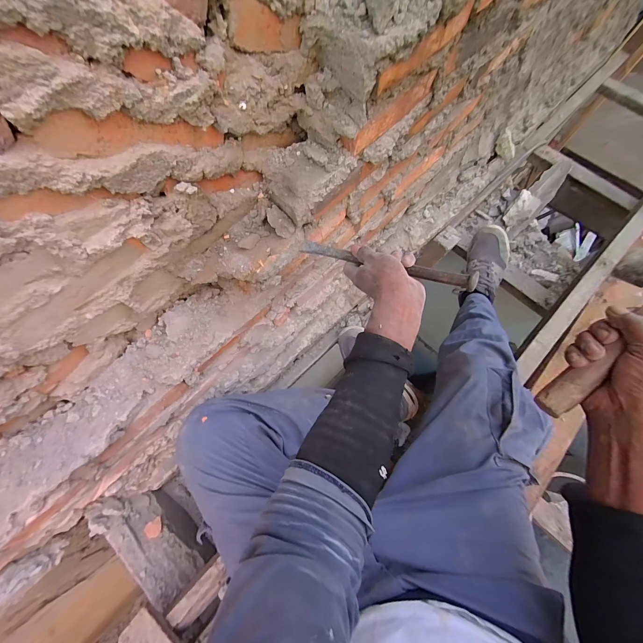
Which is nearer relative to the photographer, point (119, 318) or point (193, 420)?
point (119, 318)

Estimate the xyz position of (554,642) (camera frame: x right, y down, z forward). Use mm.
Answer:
(267, 367, 338)

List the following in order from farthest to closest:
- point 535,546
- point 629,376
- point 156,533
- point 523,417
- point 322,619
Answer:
point 156,533, point 523,417, point 535,546, point 629,376, point 322,619

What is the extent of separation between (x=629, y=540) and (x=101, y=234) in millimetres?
630

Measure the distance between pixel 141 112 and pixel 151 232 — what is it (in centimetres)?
13.1

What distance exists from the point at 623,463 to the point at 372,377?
10.41 inches

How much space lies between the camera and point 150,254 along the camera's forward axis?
389 mm

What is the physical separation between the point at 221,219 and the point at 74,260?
0.621 ft

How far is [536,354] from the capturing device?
0.67m

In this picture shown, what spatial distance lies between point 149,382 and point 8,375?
0.16 metres

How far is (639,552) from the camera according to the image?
0.930 feet

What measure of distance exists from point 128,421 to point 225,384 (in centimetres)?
17.1

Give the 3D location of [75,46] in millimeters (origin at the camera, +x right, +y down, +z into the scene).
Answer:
(-189, -211, 227)

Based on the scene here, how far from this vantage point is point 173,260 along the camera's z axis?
0.42 meters

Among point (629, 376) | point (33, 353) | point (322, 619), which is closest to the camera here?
point (322, 619)

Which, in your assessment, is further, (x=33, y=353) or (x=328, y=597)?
(x=33, y=353)

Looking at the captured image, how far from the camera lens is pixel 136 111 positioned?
0.28 m

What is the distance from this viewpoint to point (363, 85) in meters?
0.36

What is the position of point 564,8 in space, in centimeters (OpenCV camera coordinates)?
(49.4, -63.5, 59.9)

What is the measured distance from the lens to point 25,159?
24.9 cm

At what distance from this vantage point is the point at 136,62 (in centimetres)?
26.2

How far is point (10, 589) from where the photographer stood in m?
0.50
